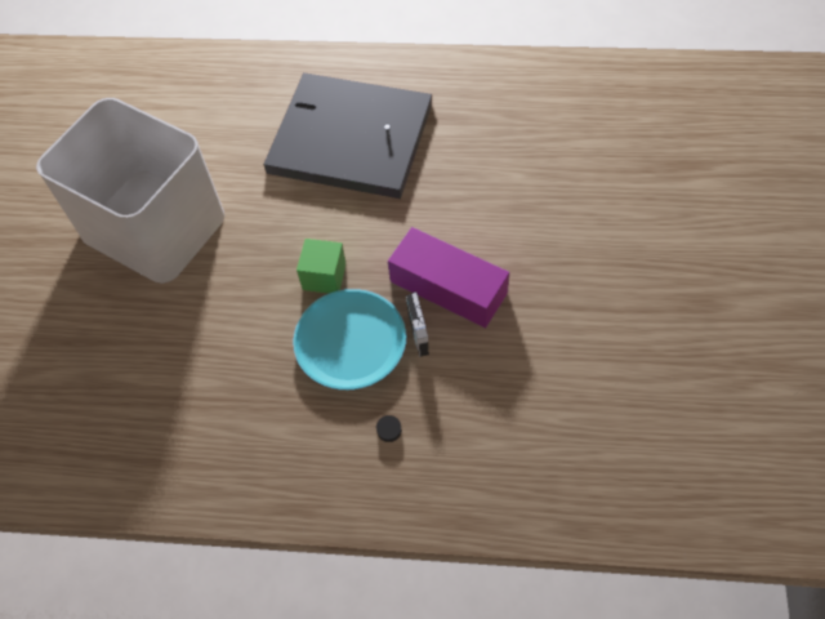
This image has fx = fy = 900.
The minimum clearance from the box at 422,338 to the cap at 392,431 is 0.089 metres.
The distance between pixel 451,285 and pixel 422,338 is 0.081 metres.
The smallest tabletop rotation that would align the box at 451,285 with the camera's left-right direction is 31°.
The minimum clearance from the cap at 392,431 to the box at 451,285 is 0.165 metres.
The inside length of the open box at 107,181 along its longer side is 0.162 metres.
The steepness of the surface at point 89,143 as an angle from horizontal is 90°.
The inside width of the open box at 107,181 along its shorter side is 0.139 metres.
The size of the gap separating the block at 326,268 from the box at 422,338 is 0.097 metres.
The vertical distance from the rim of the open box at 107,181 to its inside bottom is 0.149 metres.
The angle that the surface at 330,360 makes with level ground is 0°.
